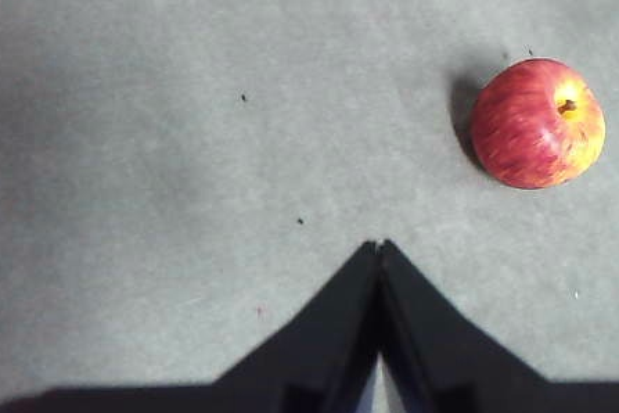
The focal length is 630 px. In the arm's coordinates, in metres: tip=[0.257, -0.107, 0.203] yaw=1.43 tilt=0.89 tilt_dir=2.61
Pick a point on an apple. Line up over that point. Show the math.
Apple: pixel (537, 122)
Going straight down, the gripper lands at: (199, 369)
Offset right in the picture ≈ 0.162 m
Offset up in the picture ≈ 0.130 m
Picture right, in the arm's axes = (cos(yaw), sin(yaw)) = (cos(1.43), sin(1.43)) = (0.140, 0.990)
Picture up, in the arm's axes = (-sin(yaw), cos(yaw)) = (-0.990, 0.140)
Move = offset right × picture right + offset up × picture up = 0.162 × (0.140, 0.990) + 0.130 × (-0.990, 0.140) = (-0.106, 0.179) m
New position = tip + move = (0.257, -0.107) + (-0.106, 0.179) = (0.151, 0.072) m
Length of the move = √((-0.106)² + 0.179²) = 0.208 m
Lined up already (within 0.02 m)? 0.208 ≥ 0.02, so no
